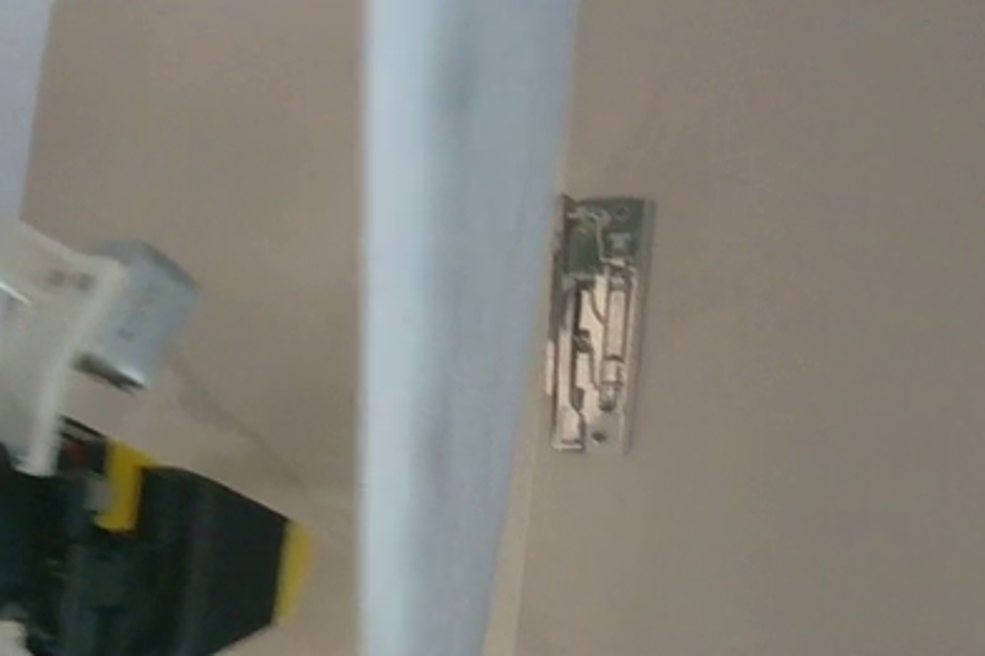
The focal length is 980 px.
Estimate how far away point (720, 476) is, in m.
0.360
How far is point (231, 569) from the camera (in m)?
0.304
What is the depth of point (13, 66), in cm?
47.8
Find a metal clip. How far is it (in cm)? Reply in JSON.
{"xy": [602, 251], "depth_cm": 38.0}
